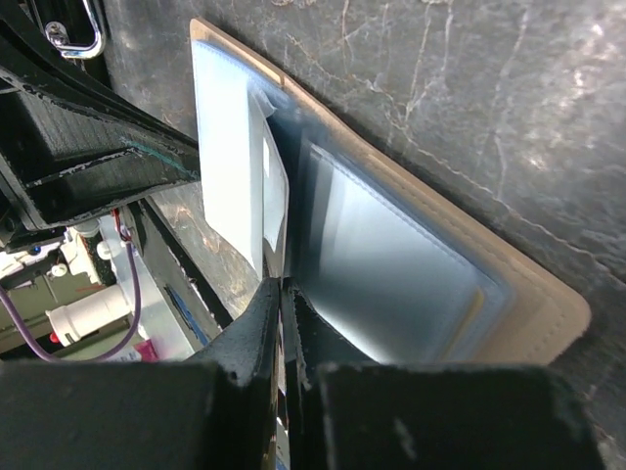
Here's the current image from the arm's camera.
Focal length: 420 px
Input: Identify the one closer to the camera: point column 248, row 353 or point column 242, row 270. Answer in a sentence.
Output: The nearer to the camera, of point column 248, row 353 and point column 242, row 270, is point column 248, row 353.
Input: Point column 486, row 191 is less than 40 mm from camera, true? Write 1 for yes and 0 for no.
Output: 0
Input: What depth would a depth sensor at the camera report for point column 491, row 184? Answer in a sentence.
Output: The range from the camera to point column 491, row 184 is 88 mm.
Input: Please give distance of point column 491, row 184 from point column 242, row 270. Answer in a sentence.
Output: The 3D distance between point column 491, row 184 and point column 242, row 270 comes to 165 mm.
